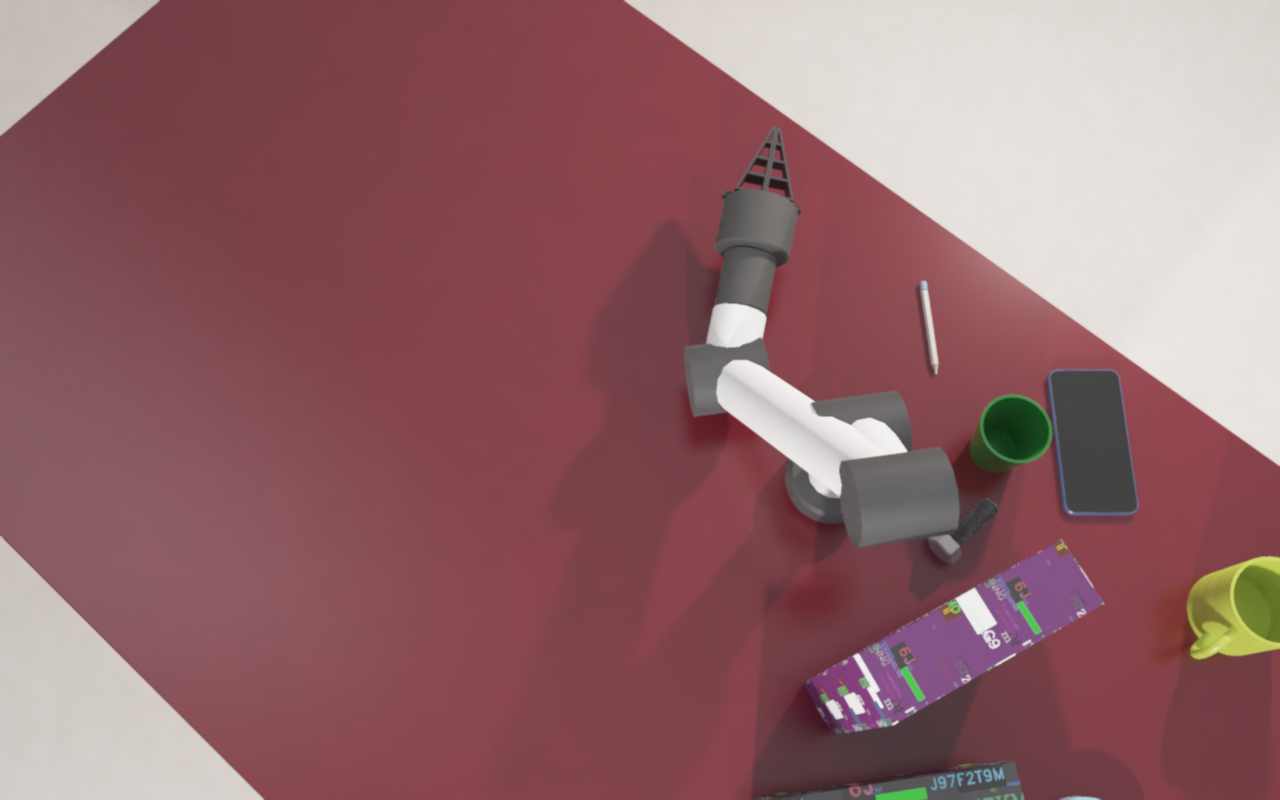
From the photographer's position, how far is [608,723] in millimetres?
1094

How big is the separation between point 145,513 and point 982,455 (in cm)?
87.9

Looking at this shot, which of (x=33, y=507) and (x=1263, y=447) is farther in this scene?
(x=1263, y=447)

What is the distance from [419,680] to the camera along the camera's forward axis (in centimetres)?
110.9

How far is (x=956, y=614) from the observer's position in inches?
33.32

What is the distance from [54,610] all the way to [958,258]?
5.207 feet

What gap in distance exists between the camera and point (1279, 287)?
2051 millimetres

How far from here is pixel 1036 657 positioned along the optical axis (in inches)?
43.75

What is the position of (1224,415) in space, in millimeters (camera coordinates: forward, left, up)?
(1973, -1048, -28)

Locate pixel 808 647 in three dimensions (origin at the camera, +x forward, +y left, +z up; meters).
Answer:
(1.116, -0.171, -0.251)

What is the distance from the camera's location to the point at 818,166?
1.290 m

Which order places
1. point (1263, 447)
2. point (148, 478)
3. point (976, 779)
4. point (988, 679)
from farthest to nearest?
1. point (1263, 447)
2. point (148, 478)
3. point (988, 679)
4. point (976, 779)

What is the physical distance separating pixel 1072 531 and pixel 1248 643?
189mm

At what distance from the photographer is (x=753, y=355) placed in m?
1.108

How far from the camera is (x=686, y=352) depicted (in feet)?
3.693

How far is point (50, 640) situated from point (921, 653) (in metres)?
1.602

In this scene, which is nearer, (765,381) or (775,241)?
(765,381)
